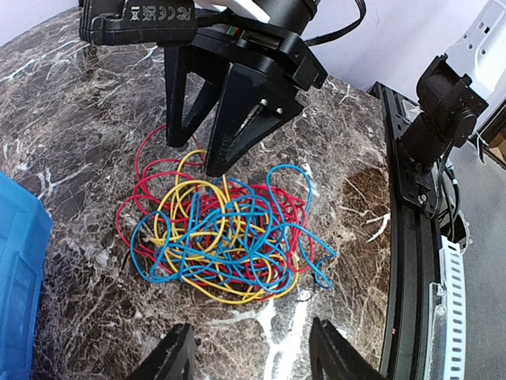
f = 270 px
the smooth-walled blue plastic bin @ column 25, row 223 left-right offset from the jaws (centimetres)	left: 13.9
forward gap from fingertips along the tool axis to the smooth-walled blue plastic bin @ column 25, row 223 (centimetres)	4.6
Fingers up or down in cam image for the smooth-walled blue plastic bin @ column 25, row 223	up
